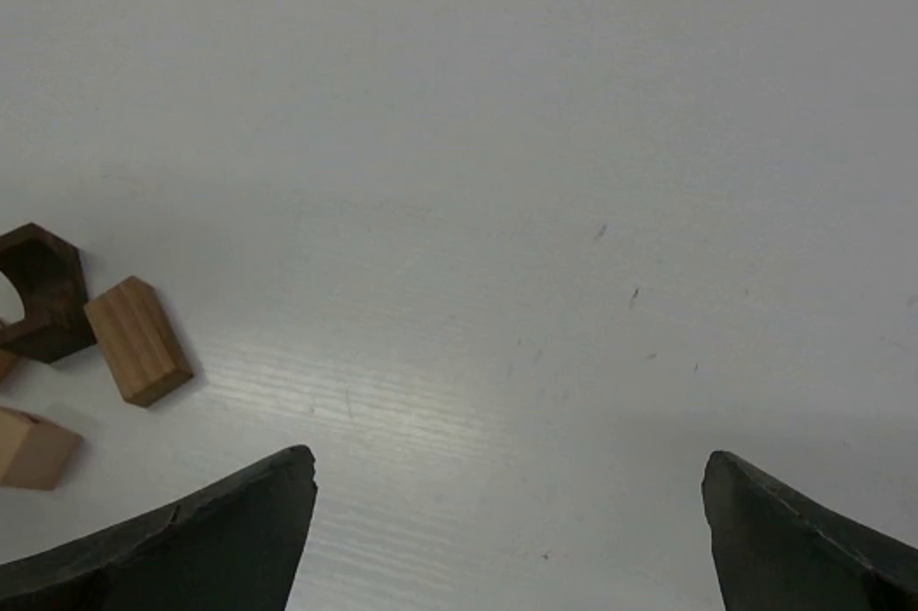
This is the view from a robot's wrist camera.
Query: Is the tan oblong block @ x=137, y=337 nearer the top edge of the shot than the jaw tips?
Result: yes
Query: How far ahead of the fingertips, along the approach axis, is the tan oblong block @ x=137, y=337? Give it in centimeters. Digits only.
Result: 14.2
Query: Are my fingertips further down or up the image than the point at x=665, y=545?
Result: up
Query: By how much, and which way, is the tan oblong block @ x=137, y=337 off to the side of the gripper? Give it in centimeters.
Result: 18.5 left
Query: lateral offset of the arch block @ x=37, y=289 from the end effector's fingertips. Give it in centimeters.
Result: 24.5 left
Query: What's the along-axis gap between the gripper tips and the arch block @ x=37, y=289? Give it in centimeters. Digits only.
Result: 17.0
